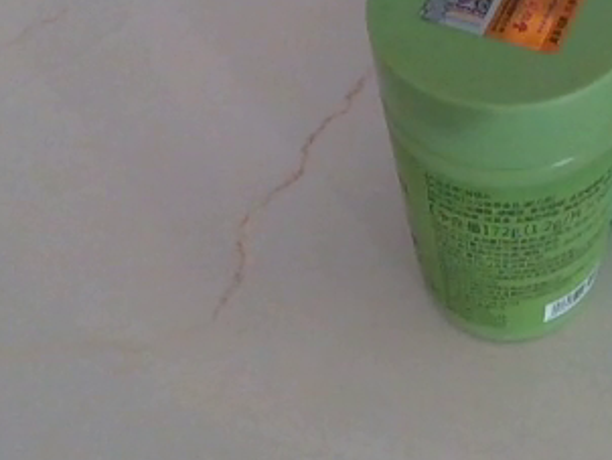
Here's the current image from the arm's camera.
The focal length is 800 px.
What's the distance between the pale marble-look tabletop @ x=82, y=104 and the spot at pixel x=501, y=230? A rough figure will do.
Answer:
18 centimeters.
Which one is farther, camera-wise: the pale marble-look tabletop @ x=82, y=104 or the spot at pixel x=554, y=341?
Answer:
The pale marble-look tabletop @ x=82, y=104.
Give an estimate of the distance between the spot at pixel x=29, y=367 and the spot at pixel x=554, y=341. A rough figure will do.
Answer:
15 centimeters.
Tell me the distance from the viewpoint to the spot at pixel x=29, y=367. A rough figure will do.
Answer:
24 centimeters.
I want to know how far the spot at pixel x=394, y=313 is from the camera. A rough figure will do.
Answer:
22 centimeters.
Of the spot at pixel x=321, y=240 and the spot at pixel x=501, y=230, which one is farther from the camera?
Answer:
The spot at pixel x=321, y=240.
